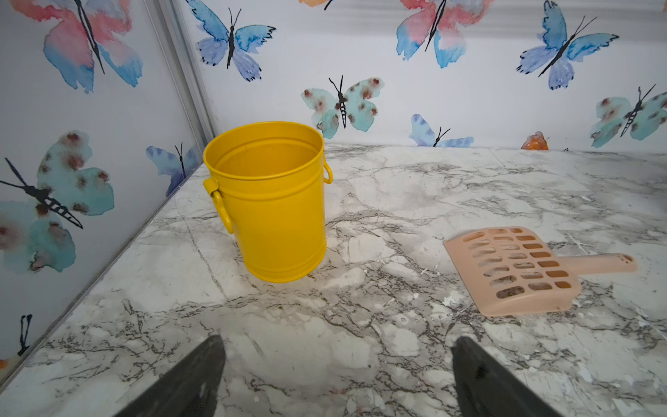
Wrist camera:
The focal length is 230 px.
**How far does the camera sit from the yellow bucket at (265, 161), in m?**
About 0.236m.

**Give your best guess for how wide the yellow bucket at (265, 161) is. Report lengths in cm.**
About 8.5cm.

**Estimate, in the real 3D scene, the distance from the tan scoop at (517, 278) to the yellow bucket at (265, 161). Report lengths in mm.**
About 260mm.

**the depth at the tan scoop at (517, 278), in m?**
About 0.213m.

